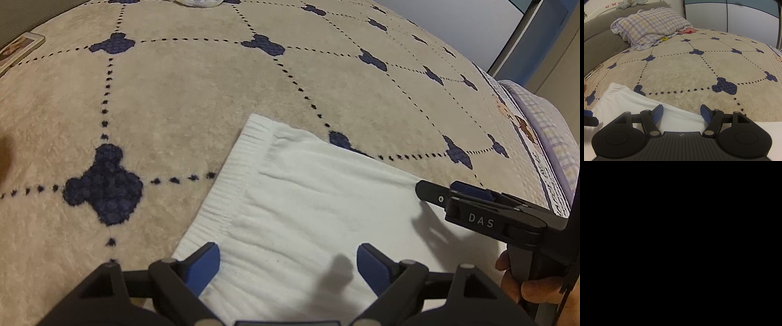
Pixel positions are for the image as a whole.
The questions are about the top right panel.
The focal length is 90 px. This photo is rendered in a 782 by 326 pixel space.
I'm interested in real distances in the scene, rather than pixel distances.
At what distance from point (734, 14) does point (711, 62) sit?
129.7 cm

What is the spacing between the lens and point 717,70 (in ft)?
0.805

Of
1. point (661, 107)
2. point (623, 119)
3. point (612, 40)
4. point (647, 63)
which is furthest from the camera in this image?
point (612, 40)

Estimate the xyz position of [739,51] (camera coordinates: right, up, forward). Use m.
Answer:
(0.288, 0.162, 0.366)

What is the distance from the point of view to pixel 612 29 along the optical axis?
0.451 m

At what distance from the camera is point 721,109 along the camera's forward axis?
0.147m

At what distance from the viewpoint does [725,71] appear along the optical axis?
24.1cm

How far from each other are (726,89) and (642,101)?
0.579ft

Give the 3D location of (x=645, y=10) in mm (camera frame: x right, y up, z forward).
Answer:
(-350, 709, 621)

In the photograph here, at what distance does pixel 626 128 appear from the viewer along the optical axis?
0.181 ft

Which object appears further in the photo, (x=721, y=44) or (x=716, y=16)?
(x=716, y=16)

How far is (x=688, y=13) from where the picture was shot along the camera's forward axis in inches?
50.26

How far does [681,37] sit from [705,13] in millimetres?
1034

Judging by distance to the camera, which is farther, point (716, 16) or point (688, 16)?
point (688, 16)

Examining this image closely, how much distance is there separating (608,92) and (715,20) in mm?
1562

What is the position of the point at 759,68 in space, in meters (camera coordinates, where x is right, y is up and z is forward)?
(0.285, 0.056, 0.242)

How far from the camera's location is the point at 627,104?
0.164 meters

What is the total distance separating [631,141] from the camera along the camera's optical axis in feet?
0.144

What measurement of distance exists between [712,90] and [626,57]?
0.466 m

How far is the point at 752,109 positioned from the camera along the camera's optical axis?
0.440ft

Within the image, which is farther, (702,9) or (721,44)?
(702,9)

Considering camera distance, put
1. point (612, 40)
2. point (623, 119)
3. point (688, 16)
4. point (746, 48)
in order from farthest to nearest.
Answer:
point (688, 16) > point (612, 40) > point (746, 48) > point (623, 119)

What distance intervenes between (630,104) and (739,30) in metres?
1.511
